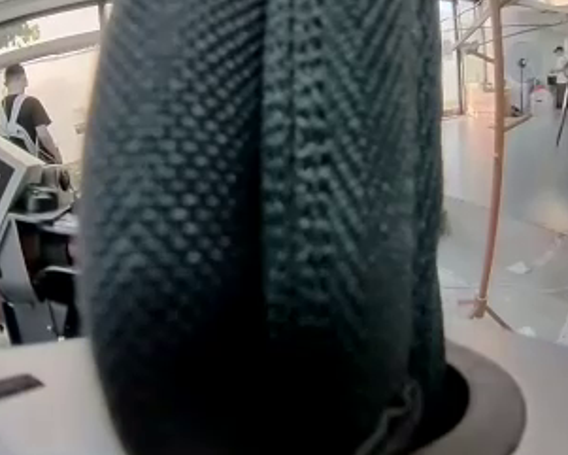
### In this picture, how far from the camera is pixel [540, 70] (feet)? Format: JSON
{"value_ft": 12}

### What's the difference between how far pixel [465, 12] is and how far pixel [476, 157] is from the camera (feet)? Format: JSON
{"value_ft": 5}

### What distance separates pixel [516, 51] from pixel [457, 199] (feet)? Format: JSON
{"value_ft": 17}

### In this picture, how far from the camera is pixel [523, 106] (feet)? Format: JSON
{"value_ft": 14}

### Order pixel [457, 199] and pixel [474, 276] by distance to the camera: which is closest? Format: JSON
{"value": "pixel [474, 276]"}

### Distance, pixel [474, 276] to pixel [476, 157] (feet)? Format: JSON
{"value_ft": 6}

